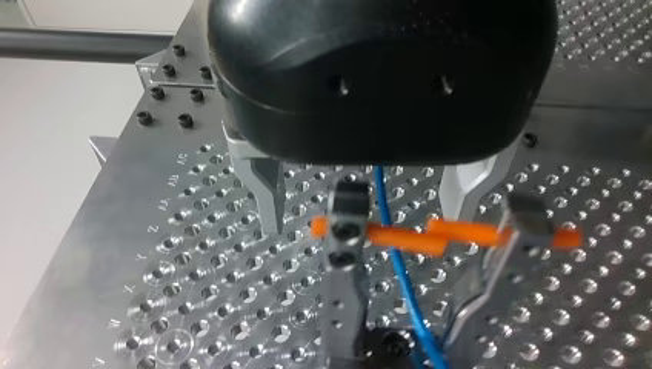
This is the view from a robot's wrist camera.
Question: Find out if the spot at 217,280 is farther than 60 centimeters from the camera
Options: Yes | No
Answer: No

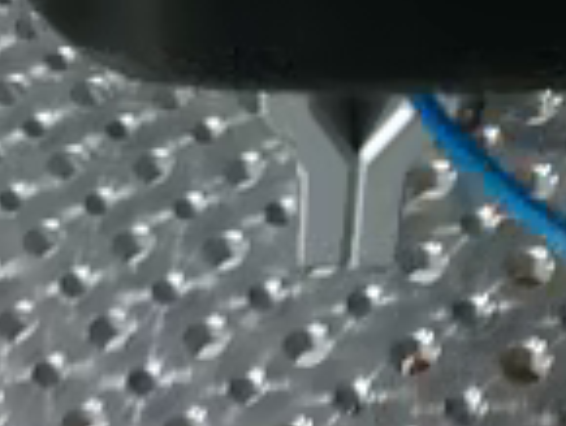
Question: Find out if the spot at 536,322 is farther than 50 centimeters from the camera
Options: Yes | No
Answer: No

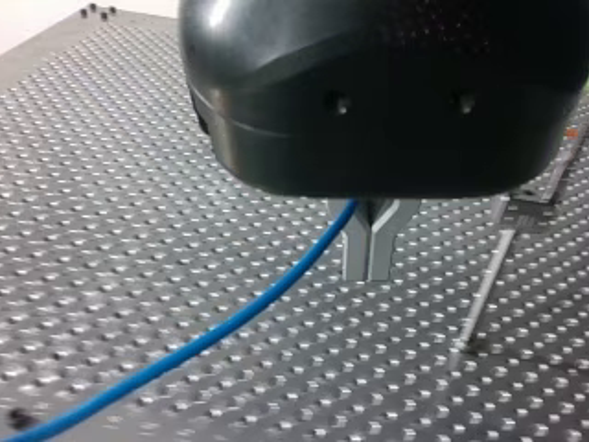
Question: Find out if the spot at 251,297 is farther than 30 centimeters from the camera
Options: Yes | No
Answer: Yes

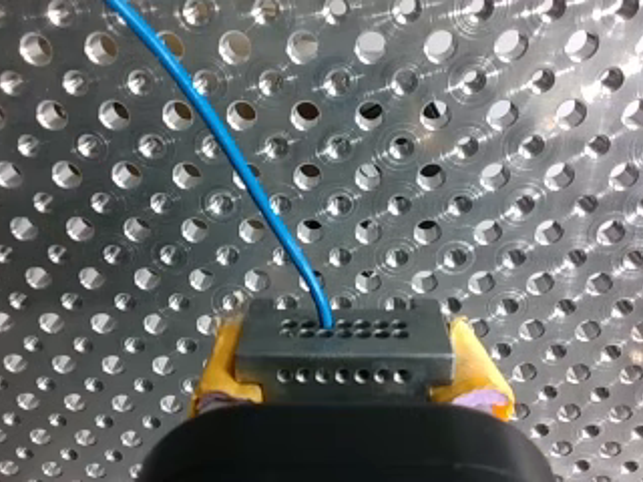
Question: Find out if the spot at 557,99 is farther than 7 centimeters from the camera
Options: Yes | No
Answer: Yes

